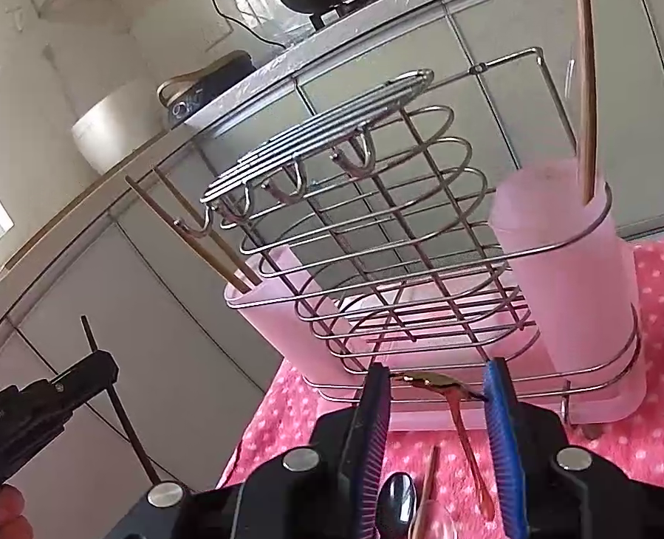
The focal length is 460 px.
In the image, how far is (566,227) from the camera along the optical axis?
6.95 inches

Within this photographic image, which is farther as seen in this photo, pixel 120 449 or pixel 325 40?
pixel 325 40

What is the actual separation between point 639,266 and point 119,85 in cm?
193.6

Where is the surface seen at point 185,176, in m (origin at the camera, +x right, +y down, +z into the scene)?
(-0.413, -0.246, 1.193)

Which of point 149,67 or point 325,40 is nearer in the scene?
point 325,40

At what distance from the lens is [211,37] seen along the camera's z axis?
1611 mm

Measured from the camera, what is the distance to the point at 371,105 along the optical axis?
0.194 metres

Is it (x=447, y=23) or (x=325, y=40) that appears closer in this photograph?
(x=447, y=23)

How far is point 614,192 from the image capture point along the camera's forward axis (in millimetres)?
910

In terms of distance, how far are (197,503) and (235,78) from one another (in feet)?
4.311

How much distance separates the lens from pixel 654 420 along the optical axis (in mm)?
226

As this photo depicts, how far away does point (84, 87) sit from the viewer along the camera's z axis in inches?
59.39

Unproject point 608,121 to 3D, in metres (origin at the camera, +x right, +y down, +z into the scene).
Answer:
(0.582, -0.325, 0.811)

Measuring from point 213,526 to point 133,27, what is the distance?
217.0 cm

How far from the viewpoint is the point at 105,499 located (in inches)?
30.71

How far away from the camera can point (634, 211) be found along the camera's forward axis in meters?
0.921

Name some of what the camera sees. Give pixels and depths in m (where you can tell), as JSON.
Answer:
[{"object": "black spoon", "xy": [394, 508], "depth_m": 0.292}, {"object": "bronze spoon", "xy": [458, 413]}]

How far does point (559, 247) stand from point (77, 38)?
199.2 centimetres
